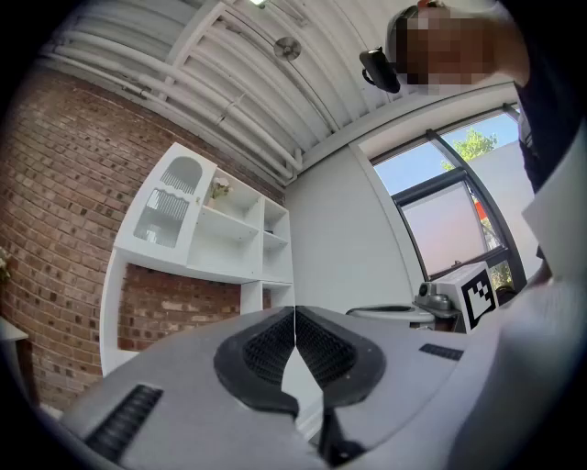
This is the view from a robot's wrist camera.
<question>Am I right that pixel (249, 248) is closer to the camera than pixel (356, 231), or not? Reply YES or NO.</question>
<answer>YES.</answer>
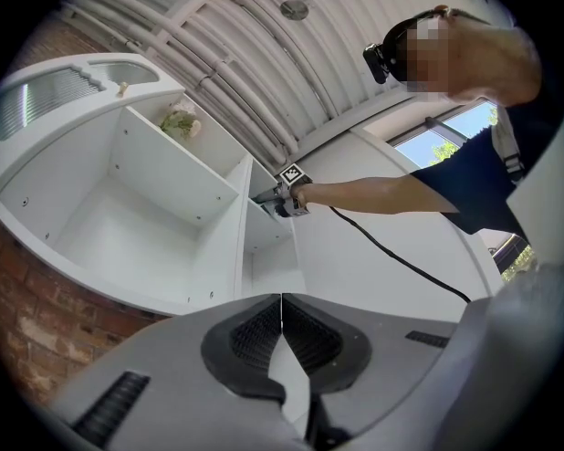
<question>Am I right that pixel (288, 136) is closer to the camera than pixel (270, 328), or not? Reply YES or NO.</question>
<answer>NO.</answer>
